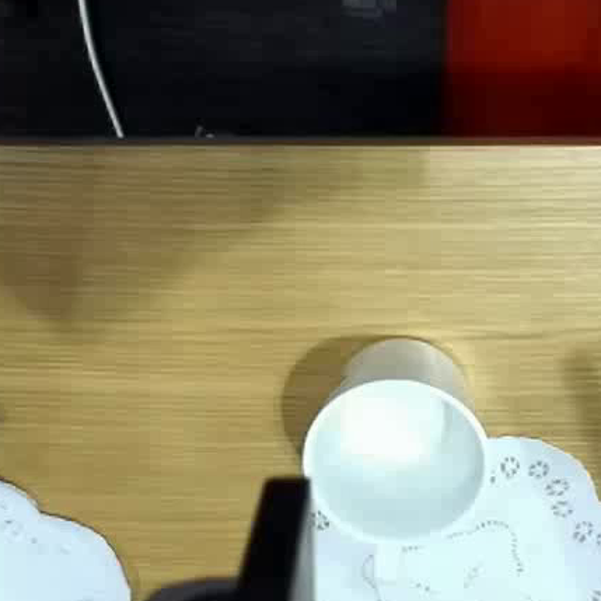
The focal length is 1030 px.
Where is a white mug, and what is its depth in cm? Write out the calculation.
Position in the image: (394, 441)
Edge pixels: (356, 354), (427, 537)
Span in pixels = √((427 - 356)² + (537 - 354)²) = 196 px
Real span ≈ 10.6 cm
Depth = focal length × real span / span in pixels = 1030 × 10.6 / 196 = 55.7 cm
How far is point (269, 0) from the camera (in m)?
1.286
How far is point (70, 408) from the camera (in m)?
0.605
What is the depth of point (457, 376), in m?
0.576
